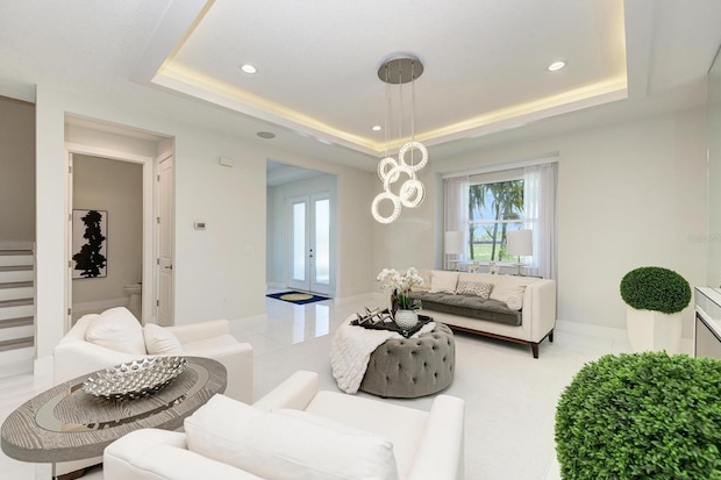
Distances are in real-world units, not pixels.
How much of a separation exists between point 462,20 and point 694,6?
1427mm

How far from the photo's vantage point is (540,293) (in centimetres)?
363

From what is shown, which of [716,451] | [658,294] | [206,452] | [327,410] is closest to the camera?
[716,451]

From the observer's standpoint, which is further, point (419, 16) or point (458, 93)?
point (458, 93)

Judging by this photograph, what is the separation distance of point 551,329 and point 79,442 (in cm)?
451

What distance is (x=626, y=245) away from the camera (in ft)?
13.7

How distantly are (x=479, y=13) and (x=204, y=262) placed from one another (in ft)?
13.8

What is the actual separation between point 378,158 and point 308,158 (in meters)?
1.27

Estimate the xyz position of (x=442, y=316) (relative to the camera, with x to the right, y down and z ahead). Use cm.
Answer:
(113, 106, 442)

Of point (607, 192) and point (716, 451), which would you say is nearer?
point (716, 451)

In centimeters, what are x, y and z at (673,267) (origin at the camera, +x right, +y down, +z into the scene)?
(373, 33, 384)

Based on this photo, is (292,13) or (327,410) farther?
(292,13)

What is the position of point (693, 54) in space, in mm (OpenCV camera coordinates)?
(2678, -1497, 2584)

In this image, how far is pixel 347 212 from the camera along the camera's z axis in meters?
6.61

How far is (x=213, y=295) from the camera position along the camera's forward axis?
4.51m

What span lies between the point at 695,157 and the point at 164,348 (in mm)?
5658

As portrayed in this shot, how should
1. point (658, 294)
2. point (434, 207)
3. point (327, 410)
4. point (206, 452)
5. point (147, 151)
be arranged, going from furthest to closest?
point (434, 207)
point (147, 151)
point (658, 294)
point (327, 410)
point (206, 452)

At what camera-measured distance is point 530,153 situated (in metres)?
4.86

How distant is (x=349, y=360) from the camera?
9.05ft

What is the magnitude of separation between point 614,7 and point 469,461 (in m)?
3.21

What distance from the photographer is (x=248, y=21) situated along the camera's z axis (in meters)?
2.43

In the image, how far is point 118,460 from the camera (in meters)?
0.86

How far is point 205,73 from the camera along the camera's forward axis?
3238 millimetres
